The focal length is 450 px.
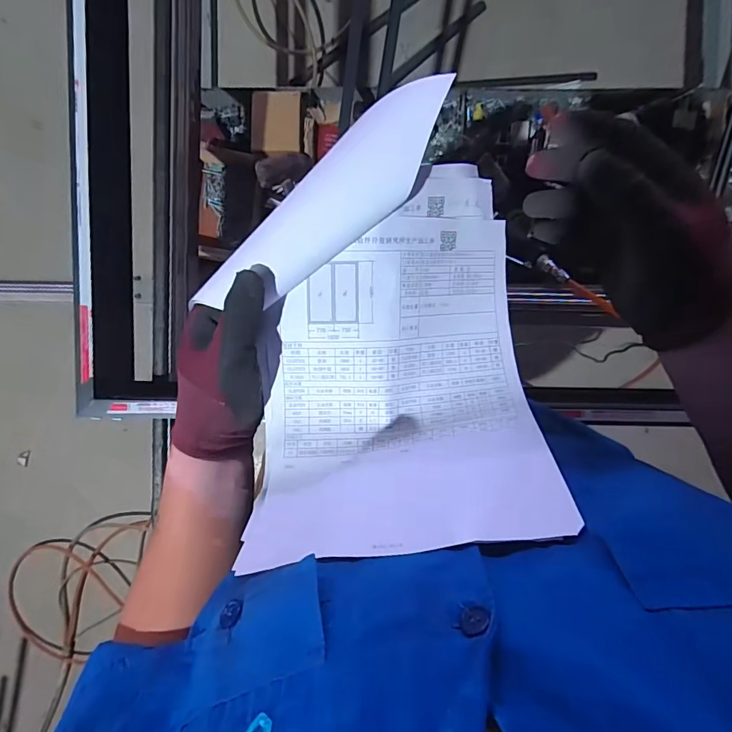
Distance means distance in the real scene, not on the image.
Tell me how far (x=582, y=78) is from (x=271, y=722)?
1.953m

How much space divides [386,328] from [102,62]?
62.4 cm

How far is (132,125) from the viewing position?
27.04 inches

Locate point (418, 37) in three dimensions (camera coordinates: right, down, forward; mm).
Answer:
(185, -1153, 1566)

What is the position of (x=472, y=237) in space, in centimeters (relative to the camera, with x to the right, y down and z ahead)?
(8.9, -10.7, 37.3)

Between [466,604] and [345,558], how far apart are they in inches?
3.01

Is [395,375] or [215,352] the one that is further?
[395,375]

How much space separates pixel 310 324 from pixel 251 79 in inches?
59.45

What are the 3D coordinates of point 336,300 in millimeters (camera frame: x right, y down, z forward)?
(-23, -51, 347)

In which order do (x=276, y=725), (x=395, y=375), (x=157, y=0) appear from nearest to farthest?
(x=276, y=725) → (x=395, y=375) → (x=157, y=0)

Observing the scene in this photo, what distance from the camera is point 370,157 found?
34.4 cm

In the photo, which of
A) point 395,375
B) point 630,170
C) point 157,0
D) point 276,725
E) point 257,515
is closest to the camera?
point 276,725

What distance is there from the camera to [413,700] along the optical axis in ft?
0.586

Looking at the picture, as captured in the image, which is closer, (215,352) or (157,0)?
(215,352)

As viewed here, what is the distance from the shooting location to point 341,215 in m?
0.345

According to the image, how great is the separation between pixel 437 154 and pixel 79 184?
2.359ft

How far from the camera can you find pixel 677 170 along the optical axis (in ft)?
0.955

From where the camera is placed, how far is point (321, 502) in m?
0.326

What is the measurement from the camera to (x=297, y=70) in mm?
1594

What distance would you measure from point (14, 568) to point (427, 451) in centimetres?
207.8

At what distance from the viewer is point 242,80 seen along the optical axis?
57.66 inches

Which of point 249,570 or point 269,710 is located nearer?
point 269,710

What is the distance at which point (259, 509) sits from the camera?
33.7 centimetres
